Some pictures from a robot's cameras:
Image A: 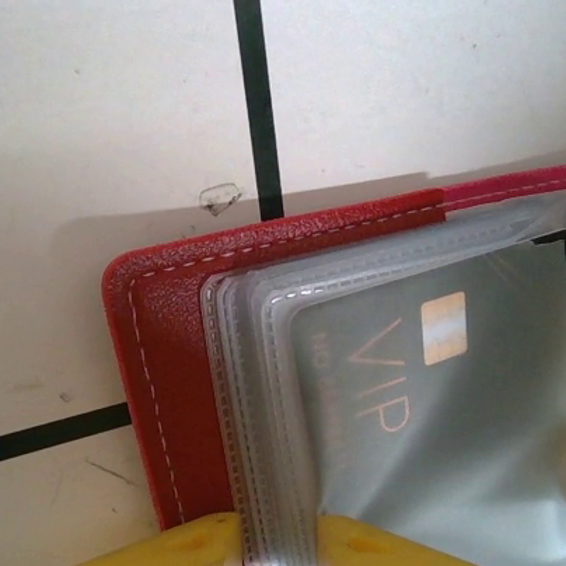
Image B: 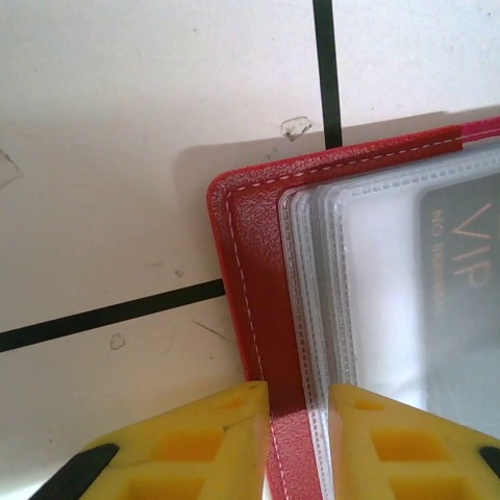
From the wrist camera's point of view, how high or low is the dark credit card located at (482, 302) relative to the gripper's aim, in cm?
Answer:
up by 1.9
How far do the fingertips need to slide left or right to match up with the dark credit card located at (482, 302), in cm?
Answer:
right by 4.3
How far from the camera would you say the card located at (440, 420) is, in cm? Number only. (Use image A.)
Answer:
9.9
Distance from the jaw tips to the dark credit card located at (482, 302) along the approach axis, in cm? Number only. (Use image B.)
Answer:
1.2
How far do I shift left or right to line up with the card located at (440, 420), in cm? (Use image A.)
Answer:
right by 2.9
